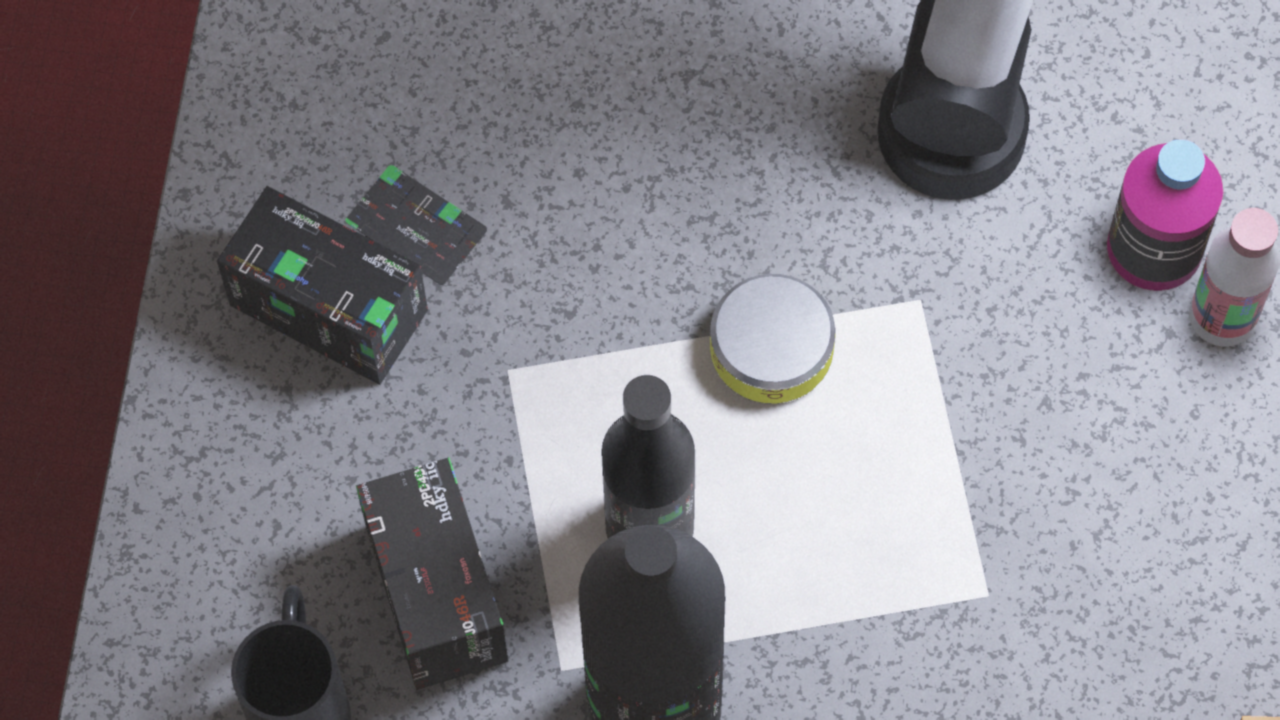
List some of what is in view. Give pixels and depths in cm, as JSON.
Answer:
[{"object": "mug", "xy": [289, 670], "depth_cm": 228.5}]

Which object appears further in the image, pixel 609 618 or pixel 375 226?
pixel 375 226

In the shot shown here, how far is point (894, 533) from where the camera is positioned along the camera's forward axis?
2327 mm

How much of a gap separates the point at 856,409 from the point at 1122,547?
202mm

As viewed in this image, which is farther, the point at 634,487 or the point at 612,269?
the point at 612,269

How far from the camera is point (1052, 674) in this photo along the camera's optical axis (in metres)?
2.289

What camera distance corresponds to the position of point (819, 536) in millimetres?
2327

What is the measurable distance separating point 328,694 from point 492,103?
486 millimetres

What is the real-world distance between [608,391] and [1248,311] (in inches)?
17.09

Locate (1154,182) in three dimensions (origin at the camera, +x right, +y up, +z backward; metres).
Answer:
(0.340, 0.117, -2.295)

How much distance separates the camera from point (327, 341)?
2.349 m

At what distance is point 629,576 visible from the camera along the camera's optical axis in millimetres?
2010

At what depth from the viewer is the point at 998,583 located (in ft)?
7.589

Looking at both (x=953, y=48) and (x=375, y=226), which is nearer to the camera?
(x=953, y=48)

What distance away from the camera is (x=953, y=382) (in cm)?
236.9

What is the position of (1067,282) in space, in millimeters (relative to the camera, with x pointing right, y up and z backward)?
(295, 53, -2396)

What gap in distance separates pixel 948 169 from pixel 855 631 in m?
0.331

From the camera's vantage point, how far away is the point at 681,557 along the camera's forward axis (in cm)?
202.6
